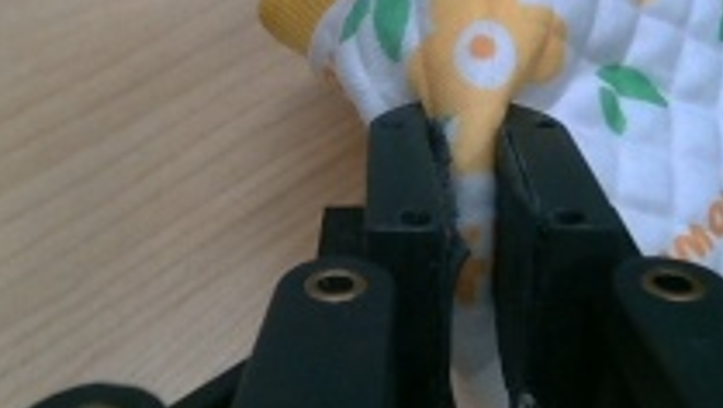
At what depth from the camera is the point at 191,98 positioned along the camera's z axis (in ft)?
0.74

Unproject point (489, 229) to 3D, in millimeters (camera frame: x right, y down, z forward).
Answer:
(16, 3, 93)

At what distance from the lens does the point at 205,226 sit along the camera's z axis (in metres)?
0.20

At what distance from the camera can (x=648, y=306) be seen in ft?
0.21

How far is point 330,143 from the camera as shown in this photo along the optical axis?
0.22 meters

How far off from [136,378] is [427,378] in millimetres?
121

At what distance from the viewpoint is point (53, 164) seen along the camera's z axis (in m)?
0.21

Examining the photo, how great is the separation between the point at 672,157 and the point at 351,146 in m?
0.12

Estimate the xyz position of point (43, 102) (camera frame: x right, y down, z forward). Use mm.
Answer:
(-92, -30, 217)

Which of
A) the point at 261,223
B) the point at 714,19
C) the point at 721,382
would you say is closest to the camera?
the point at 721,382

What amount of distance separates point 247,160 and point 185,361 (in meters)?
0.06

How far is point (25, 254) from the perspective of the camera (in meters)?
0.19

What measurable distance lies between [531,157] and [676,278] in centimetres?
2.4

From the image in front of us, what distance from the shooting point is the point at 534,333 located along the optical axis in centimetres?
7.6

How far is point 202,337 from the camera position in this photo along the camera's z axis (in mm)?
189

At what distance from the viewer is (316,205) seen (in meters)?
0.21

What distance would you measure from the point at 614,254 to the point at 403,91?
1.86 inches

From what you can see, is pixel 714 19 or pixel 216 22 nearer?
pixel 714 19

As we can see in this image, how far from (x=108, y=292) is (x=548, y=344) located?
14.2cm

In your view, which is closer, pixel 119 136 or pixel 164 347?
pixel 164 347

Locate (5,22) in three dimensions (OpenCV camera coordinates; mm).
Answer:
(-110, -56, 230)

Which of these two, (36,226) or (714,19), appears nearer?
(714,19)

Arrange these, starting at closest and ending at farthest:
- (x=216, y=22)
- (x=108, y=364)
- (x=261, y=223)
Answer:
(x=108, y=364)
(x=261, y=223)
(x=216, y=22)
